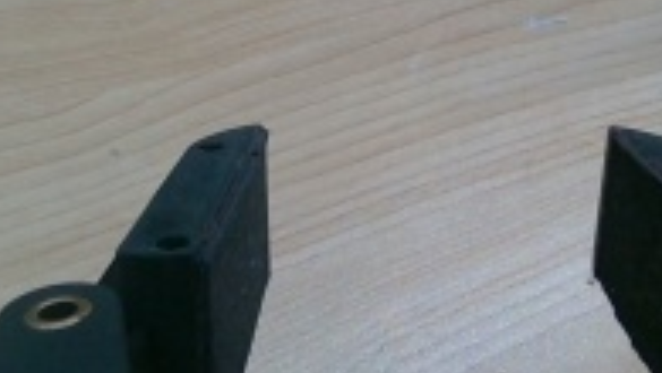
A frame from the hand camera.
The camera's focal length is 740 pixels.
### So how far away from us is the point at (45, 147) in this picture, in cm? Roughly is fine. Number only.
20

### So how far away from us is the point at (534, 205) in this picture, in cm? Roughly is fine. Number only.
19

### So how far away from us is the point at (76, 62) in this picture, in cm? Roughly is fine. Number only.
22

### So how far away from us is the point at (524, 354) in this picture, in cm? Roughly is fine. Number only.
16

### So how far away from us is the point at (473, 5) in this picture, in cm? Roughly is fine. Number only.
26

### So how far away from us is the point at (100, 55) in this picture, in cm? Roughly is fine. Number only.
23

